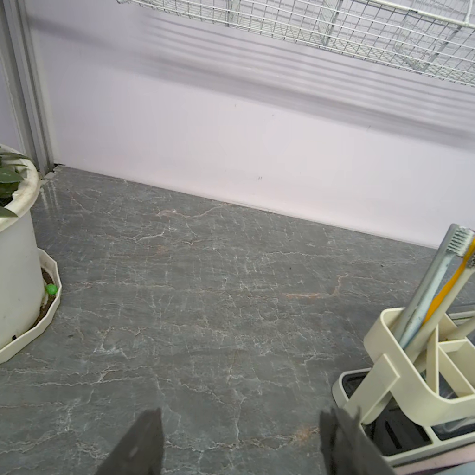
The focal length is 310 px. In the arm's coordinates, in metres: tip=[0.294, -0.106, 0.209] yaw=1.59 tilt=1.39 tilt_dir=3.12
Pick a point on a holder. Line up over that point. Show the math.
Holder: pixel (414, 377)
Spot straight below the gripper: below the image
Error right in the image ≈ 0.151 m
Error up in the image ≈ 0.086 m
Image right, in the arm's axes = (cos(yaw), sin(yaw)) = (cos(1.59), sin(1.59)) = (-0.019, 1.000)
Image up, in the arm's axes = (-sin(yaw), cos(yaw)) = (-1.000, -0.019)
Move = error right · image right + error up · image up = 0.151 · (-0.019, 1.000) + 0.086 · (-1.000, -0.019) = (-0.089, 0.149) m
Target = tip + move = (0.294, -0.106) + (-0.089, 0.149) = (0.205, 0.043) m
Length of the move = √((-0.089)² + 0.149²) = 0.174 m
Already lined up (within 0.02 m)? 0.174 ≥ 0.02, so no
